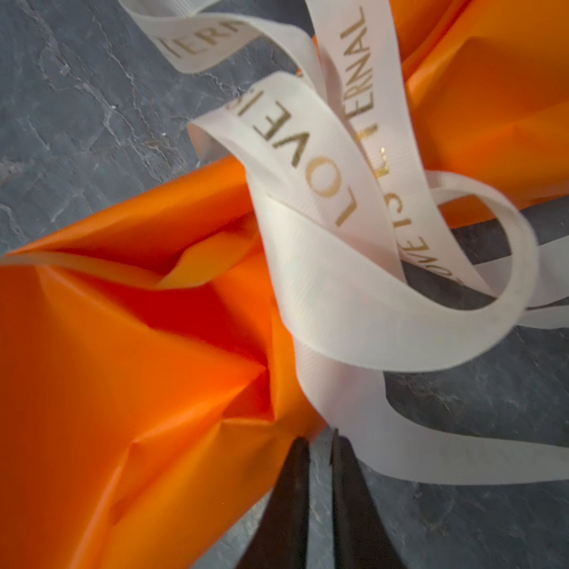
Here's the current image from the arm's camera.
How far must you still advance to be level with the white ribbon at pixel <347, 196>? 0.021 m more.
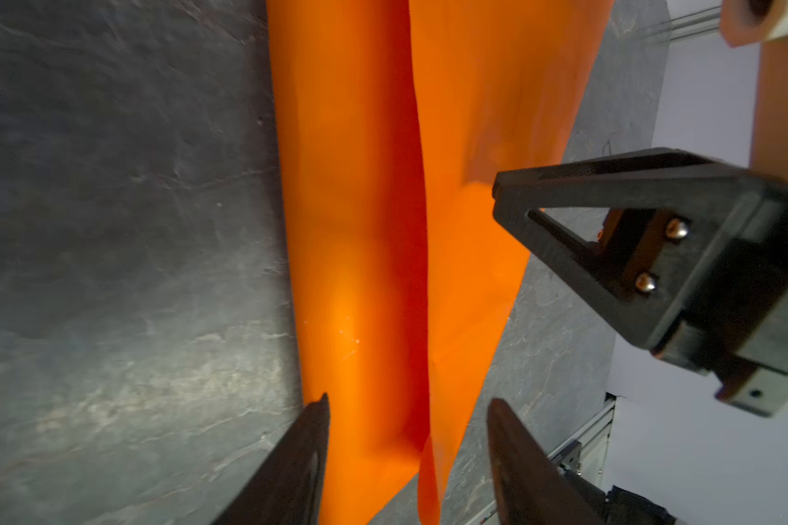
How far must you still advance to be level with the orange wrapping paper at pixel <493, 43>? 0.117 m more.
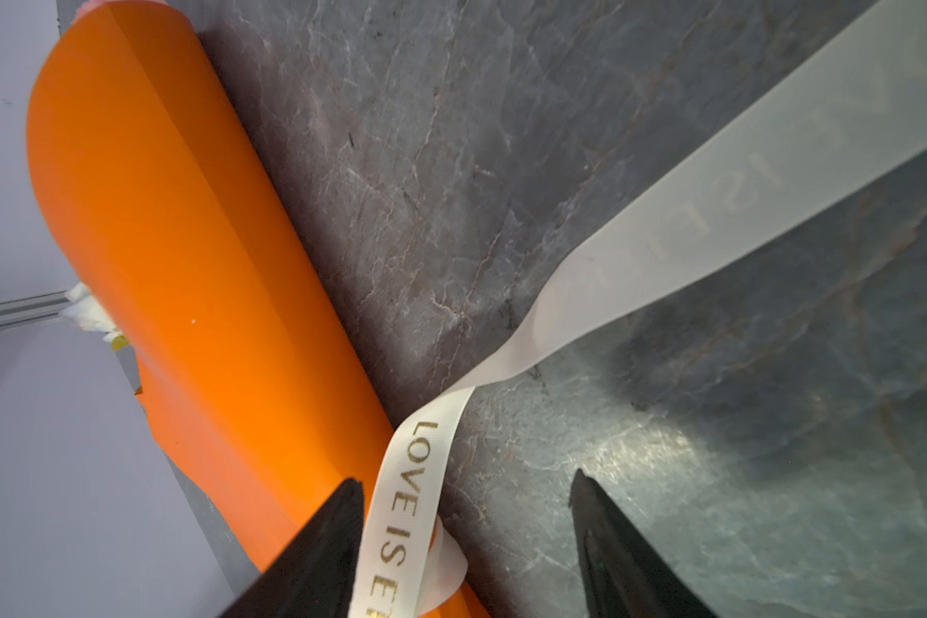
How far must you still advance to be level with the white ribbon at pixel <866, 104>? 0.014 m more.
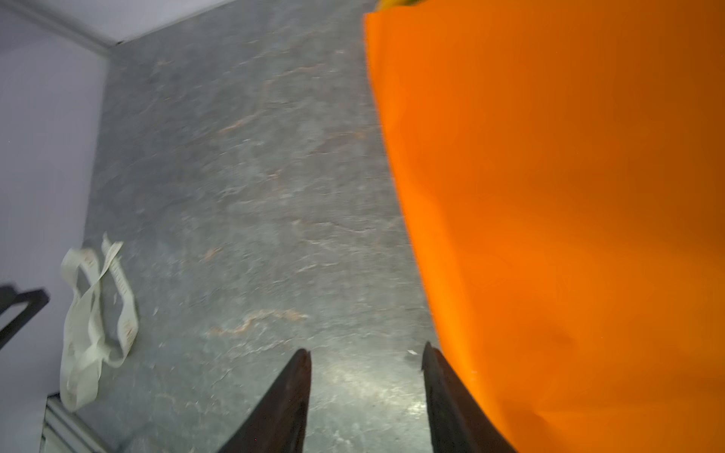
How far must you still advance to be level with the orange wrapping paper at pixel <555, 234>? 0.073 m more.
